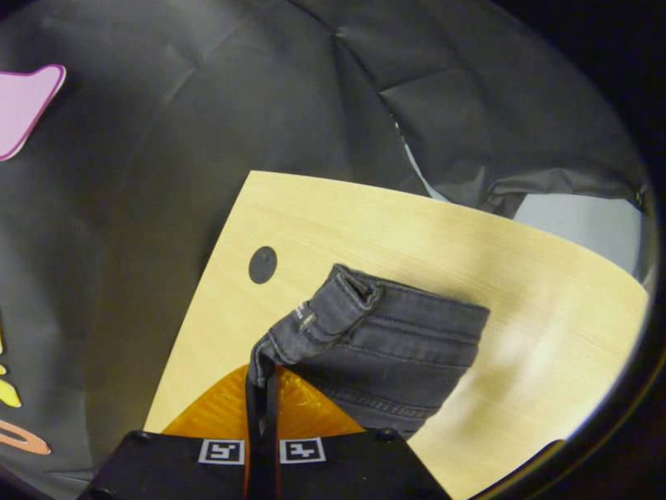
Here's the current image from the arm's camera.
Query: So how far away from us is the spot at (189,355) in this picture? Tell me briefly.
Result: Roughly 15.1 inches.
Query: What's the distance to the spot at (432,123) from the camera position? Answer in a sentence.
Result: The depth is 24.3 inches.
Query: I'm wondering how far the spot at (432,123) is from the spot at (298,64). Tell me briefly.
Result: Straight line: 16.5 inches.
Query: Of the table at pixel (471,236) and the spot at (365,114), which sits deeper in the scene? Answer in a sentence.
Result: My answer is the spot at (365,114).
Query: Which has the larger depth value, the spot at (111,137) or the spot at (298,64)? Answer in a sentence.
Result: The farther one is the spot at (298,64).
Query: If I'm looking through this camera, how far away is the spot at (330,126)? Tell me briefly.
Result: Somewhere near 18.2 inches.
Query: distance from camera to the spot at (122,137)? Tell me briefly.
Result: Somewhere near 9.5 inches.
